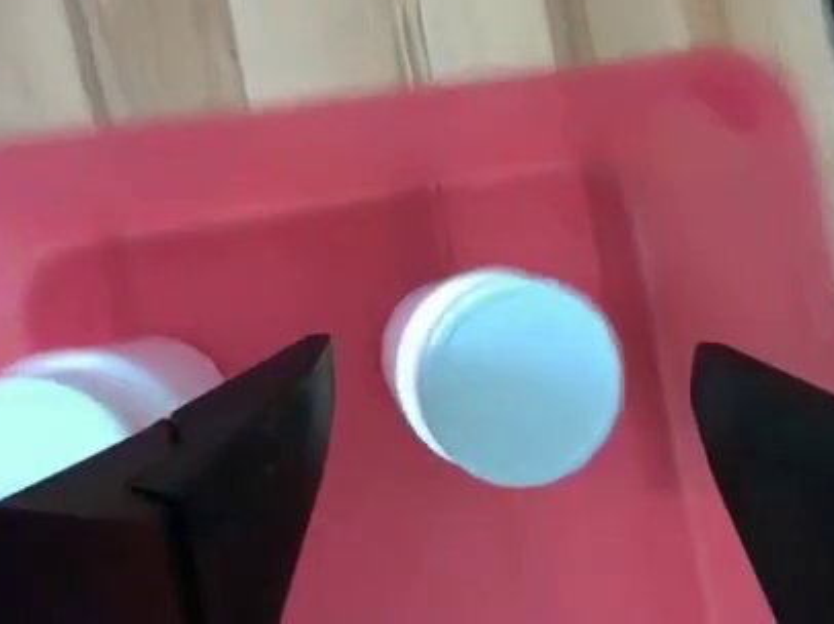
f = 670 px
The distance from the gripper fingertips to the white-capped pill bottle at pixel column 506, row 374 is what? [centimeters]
~0.5cm.
